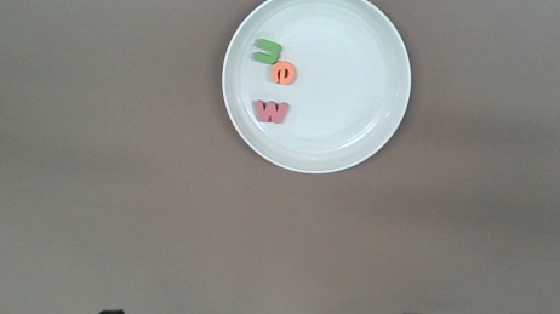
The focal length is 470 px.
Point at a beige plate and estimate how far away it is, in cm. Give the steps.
Location: (344, 121)
Endpoints: (222, 80), (411, 80)
Span in the image = 411 − 222 = 189 px
Actual span ≈ 20.0 cm
Distance from the camera = focal length × actual span ÷ span in the image = 470 × 20.0 ÷ 189 = 49.7 cm
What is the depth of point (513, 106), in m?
0.519
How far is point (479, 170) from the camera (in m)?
0.544
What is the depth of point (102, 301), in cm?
62.4
